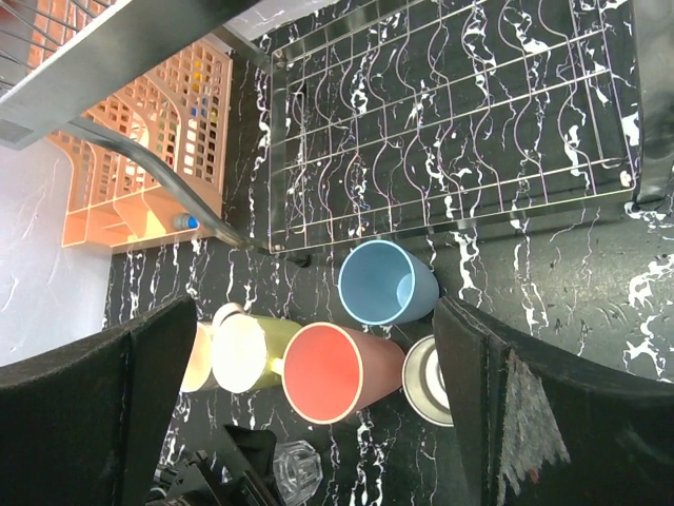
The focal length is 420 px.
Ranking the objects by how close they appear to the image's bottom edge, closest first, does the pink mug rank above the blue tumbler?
Yes

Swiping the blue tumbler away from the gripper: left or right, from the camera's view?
Right

